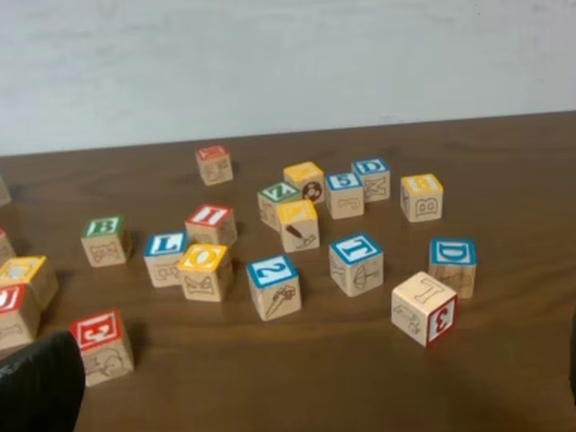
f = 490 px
Relative to the gripper, how far over to the left or right is the blue-faced cube at <356, 261>, in millimeters? Format: JSON Use signs: + is left.
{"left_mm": -21}
How much farther forward along the approach axis is the blue-faced cube at <356, 261> than the fingertips, in millimeters? Format: JSON
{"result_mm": 221}
